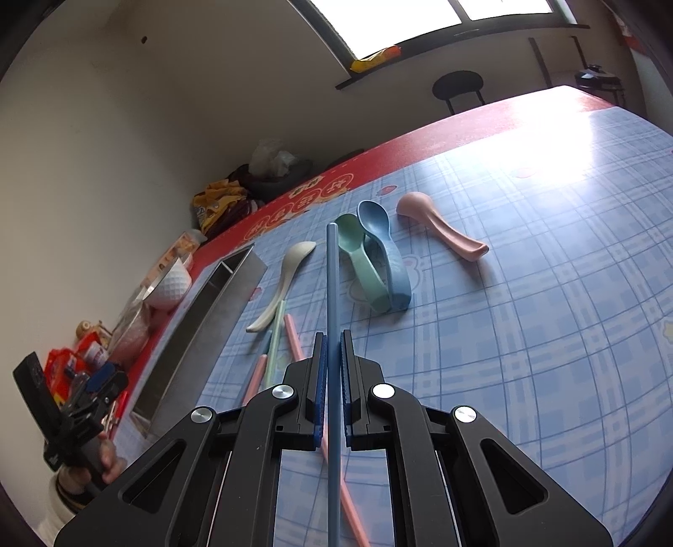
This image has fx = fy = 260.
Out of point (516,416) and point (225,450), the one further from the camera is point (516,416).
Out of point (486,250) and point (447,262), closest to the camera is point (486,250).
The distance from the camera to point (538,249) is 5.4 inches.
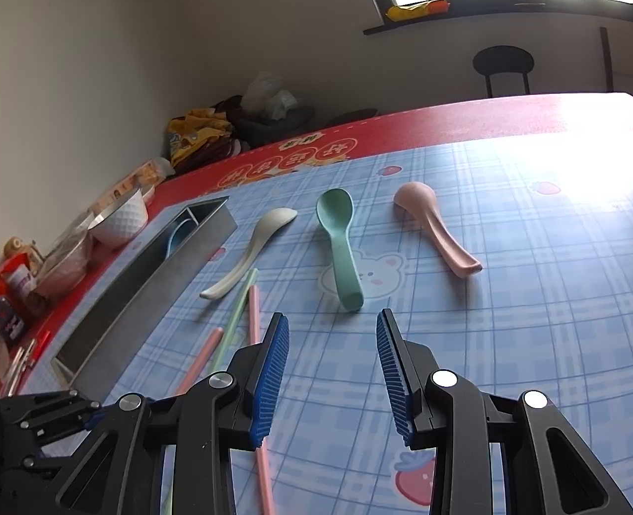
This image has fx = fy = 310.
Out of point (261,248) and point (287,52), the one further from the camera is point (287,52).
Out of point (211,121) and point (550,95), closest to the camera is point (550,95).
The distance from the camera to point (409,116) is 19.0 inches.
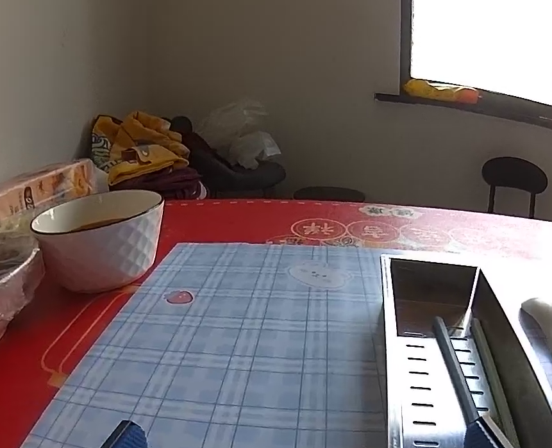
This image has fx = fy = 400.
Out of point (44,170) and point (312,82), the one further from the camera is point (312,82).
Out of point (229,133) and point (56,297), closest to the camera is point (56,297).
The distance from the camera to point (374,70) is 48.5 inches.
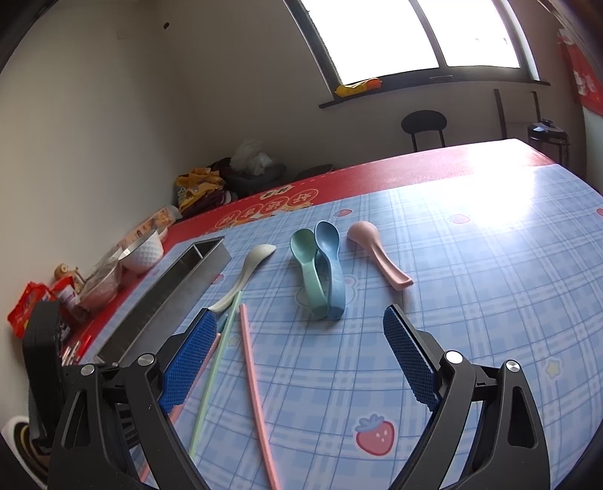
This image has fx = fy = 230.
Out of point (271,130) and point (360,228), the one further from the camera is point (271,130).
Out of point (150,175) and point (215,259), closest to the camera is point (215,259).
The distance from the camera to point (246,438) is 5.0 inches.
